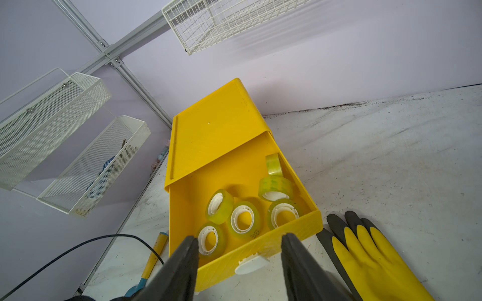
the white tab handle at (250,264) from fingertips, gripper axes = Right by 12 millimeters, down by 97 millimeters, forward by 46 millimeters
